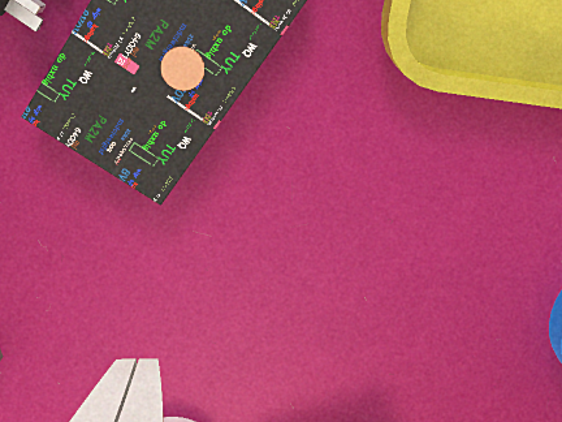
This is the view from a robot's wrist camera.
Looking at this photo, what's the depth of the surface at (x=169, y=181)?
12.4 inches
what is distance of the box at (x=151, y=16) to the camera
11.2 inches
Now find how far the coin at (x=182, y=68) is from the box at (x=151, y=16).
1.0 inches
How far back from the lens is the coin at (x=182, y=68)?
11.5 inches
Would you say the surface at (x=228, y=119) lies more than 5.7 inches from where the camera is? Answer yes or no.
yes
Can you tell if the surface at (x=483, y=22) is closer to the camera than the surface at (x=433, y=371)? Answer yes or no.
yes
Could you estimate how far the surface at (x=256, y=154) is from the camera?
13.2 inches
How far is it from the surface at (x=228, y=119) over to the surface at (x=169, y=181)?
1.7 inches
